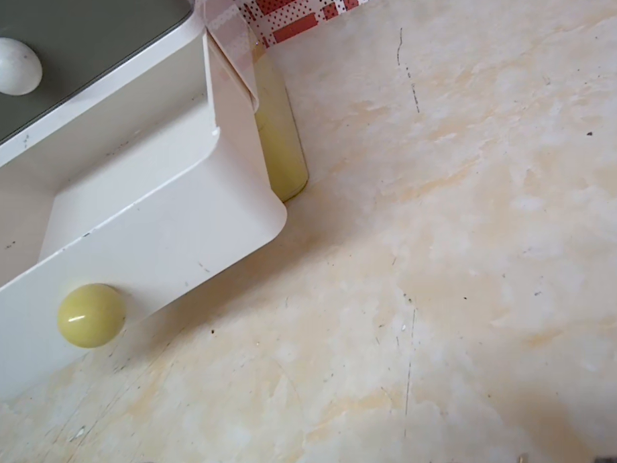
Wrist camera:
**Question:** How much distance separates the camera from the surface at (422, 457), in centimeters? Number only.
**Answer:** 21.2

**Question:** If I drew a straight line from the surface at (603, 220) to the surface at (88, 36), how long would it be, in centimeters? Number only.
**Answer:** 31.8

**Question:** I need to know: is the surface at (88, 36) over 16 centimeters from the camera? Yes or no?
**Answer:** Yes.

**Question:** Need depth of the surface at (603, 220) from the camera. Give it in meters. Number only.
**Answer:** 0.231

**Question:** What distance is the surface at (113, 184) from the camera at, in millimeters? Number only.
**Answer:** 373

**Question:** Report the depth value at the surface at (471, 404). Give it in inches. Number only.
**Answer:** 8.4

